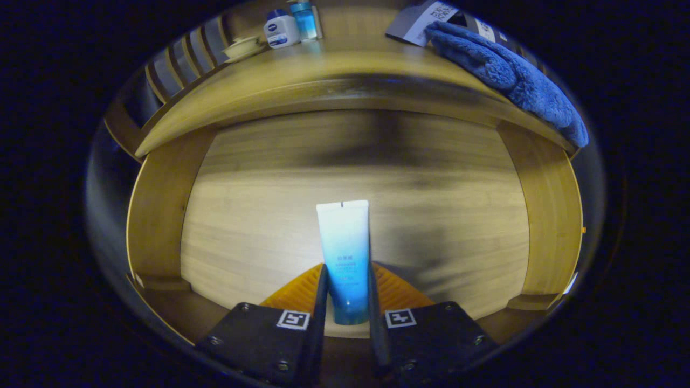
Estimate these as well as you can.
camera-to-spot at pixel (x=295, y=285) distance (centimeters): 10
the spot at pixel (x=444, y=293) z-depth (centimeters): 14
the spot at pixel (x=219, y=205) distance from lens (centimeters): 18
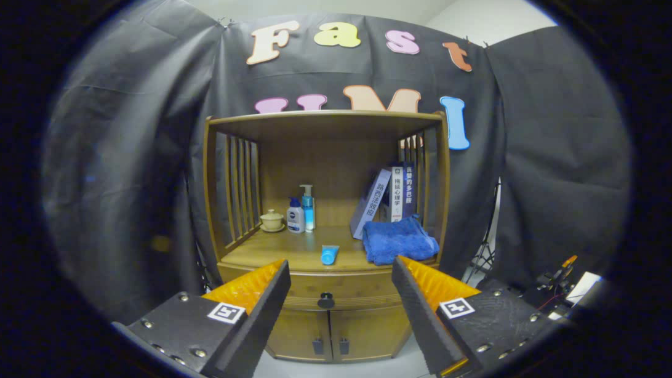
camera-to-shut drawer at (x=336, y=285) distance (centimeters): 41
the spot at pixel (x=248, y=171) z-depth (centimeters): 65
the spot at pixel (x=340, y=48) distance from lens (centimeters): 73
